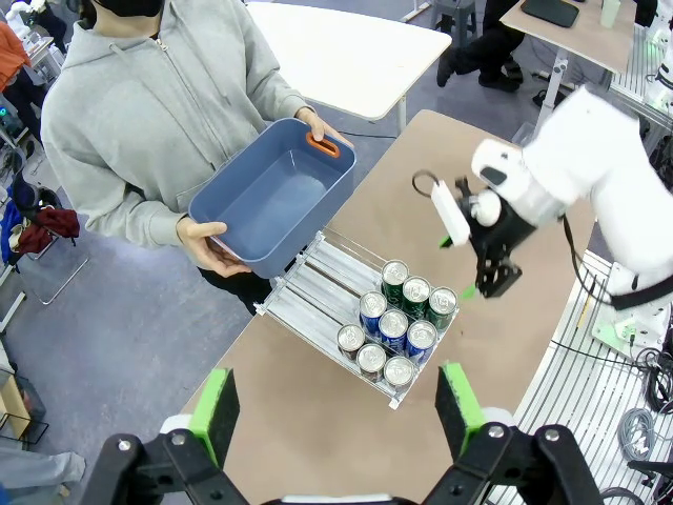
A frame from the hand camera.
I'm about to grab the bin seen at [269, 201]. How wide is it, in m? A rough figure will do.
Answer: 0.27 meters
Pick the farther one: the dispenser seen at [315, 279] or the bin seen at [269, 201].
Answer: the dispenser
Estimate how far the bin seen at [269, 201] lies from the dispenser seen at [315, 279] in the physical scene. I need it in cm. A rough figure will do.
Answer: 22 centimeters
